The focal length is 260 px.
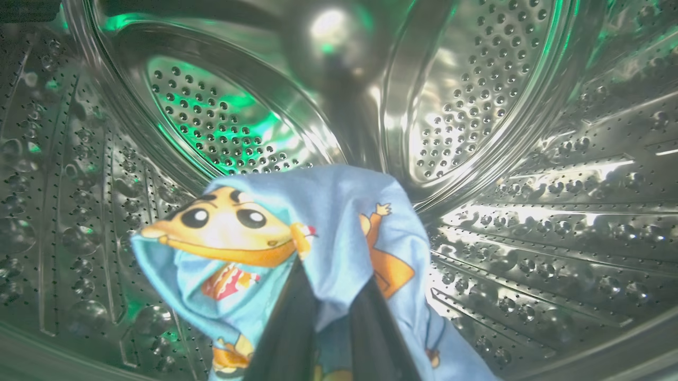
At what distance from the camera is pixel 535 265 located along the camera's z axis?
238mm

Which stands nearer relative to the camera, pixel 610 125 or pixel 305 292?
pixel 305 292

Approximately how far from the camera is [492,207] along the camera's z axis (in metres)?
0.319

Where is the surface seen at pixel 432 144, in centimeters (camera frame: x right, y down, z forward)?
(12.5, -4.9, 33.5)

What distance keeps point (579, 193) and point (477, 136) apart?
12.5cm

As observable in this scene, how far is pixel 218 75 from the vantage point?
0.952ft

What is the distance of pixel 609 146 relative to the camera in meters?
0.220

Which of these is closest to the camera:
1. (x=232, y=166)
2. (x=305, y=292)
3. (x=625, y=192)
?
(x=305, y=292)

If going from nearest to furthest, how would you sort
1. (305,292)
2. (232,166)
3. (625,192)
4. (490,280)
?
(305,292) → (625,192) → (490,280) → (232,166)

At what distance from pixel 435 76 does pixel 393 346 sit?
30.4cm

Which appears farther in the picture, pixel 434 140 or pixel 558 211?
pixel 434 140

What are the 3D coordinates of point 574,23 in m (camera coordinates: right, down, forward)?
(0.239, -0.158, 0.245)

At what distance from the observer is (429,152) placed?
1.123ft

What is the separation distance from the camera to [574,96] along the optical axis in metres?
0.258

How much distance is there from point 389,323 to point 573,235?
0.848 ft

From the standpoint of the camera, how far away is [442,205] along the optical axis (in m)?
0.373

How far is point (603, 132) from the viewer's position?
227mm

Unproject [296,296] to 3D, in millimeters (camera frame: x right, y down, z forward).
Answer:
(-10, 30, 68)

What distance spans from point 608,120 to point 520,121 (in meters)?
0.089

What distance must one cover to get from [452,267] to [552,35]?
27.0cm

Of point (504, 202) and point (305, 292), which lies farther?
point (504, 202)

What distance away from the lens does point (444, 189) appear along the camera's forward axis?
368mm
